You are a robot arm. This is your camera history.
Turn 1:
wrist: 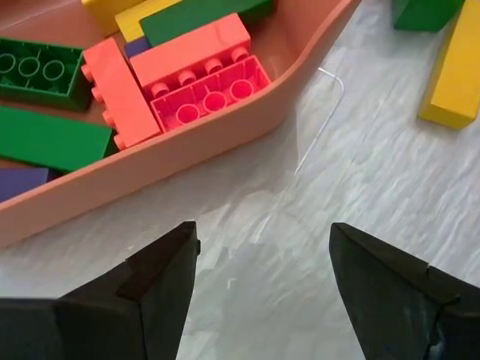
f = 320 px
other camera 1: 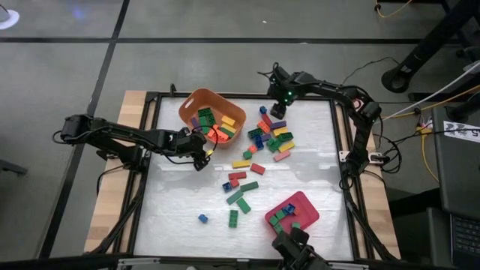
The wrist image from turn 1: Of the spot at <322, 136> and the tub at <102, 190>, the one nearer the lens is the tub at <102, 190>.
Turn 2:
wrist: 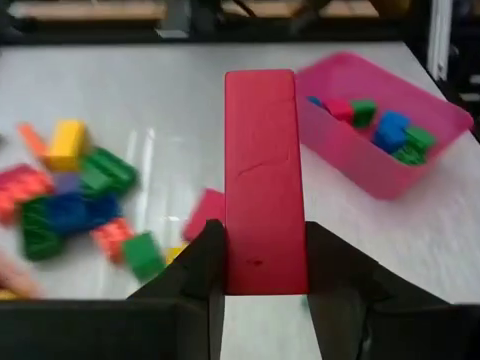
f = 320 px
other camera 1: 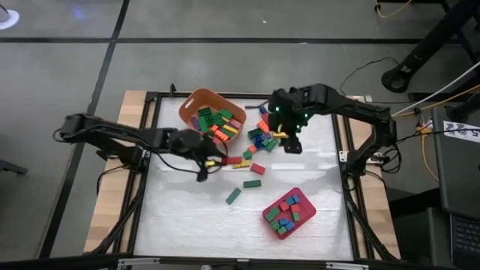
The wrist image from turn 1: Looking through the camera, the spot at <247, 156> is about 193 millimetres away.
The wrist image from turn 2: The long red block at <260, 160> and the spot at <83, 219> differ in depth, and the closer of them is the long red block at <260, 160>.
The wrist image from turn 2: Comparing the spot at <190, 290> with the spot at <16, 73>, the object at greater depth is the spot at <16, 73>.
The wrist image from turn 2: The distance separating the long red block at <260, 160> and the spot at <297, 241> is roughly 28 millimetres.
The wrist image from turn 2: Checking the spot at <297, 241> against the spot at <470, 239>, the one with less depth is the spot at <297, 241>.
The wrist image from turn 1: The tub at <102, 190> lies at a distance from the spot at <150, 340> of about 90 millimetres.
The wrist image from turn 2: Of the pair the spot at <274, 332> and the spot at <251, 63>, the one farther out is the spot at <251, 63>.
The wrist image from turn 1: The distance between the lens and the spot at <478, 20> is 196 millimetres.
